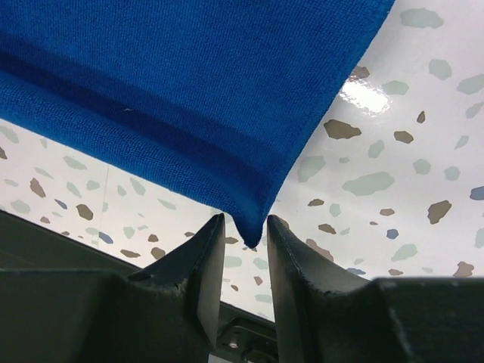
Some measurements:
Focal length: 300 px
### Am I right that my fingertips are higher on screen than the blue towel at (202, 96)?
no

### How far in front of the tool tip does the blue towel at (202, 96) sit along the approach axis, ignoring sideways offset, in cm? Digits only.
4.3

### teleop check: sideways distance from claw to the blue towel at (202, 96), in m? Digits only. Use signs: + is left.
0.021

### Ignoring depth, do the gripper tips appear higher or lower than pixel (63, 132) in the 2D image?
lower

